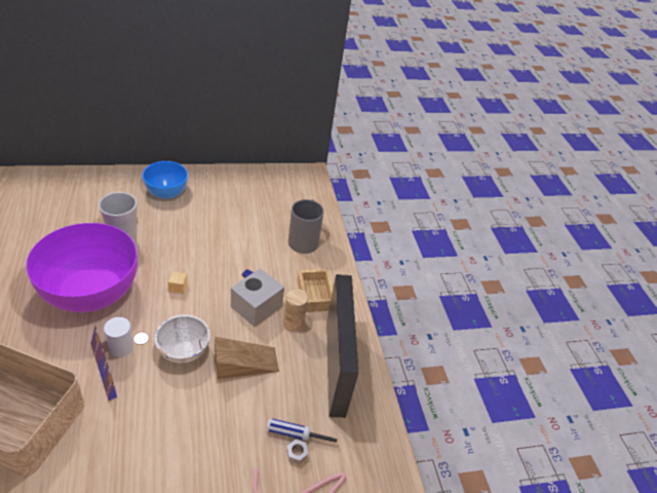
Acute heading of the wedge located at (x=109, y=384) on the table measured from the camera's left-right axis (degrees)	61
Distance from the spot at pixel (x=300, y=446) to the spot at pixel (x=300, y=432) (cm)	2
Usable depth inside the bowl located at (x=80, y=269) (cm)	9
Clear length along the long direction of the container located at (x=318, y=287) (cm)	8
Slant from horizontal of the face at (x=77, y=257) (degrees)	49
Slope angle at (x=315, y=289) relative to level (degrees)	0
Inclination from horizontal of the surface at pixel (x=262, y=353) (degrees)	26
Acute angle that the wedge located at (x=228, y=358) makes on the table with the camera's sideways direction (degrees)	13
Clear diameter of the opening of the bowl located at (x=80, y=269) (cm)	19
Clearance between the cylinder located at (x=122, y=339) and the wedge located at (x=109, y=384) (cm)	1
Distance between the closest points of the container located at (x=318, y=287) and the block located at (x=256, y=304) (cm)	4
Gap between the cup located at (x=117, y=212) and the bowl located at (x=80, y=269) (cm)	1
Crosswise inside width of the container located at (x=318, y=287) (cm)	5
